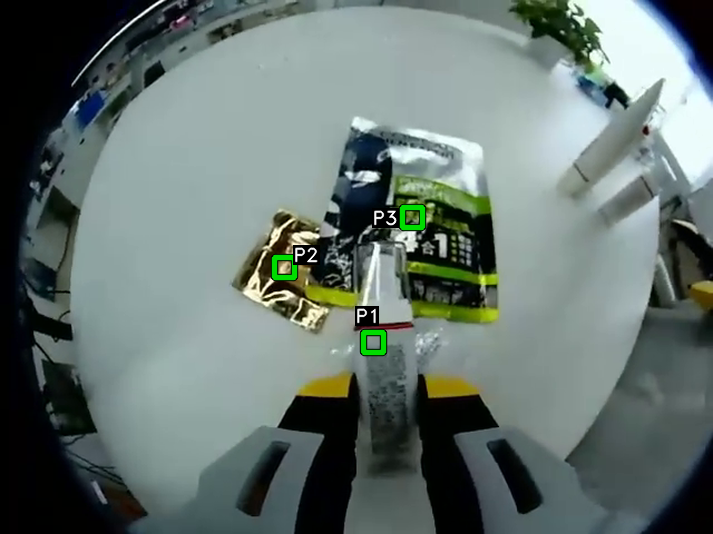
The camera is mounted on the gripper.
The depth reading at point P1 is 0.107 metres.
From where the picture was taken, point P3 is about 0.153 metres away.
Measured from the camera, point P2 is 0.138 metres away.
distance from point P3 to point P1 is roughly 0.087 metres
